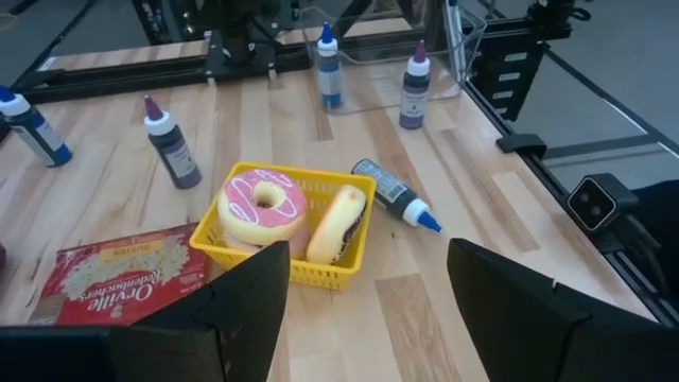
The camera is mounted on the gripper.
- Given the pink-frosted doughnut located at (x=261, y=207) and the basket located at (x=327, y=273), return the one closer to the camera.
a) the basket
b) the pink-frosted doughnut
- a) the basket
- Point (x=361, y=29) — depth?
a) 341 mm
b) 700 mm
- b) 700 mm
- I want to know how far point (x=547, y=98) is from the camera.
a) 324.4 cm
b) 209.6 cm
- b) 209.6 cm
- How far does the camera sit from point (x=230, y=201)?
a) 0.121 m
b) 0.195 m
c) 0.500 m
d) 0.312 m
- d) 0.312 m
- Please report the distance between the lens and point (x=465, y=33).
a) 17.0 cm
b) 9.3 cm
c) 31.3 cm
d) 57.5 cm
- d) 57.5 cm
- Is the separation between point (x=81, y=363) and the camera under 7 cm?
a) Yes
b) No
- a) Yes
